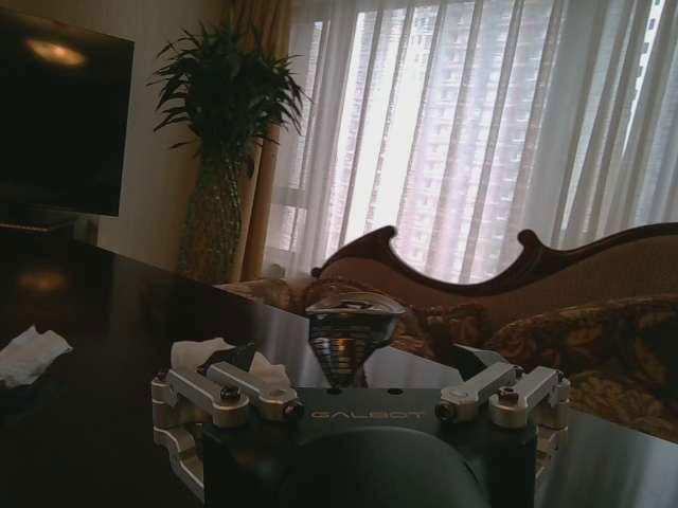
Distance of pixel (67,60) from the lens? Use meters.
2.047 m.
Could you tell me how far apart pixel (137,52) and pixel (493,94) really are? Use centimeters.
200.4 cm.
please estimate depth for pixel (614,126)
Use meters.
1.840 m.
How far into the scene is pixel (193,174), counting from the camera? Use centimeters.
287.6 cm.
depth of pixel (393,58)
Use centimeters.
234.4 cm.
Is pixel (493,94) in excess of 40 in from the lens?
Yes.
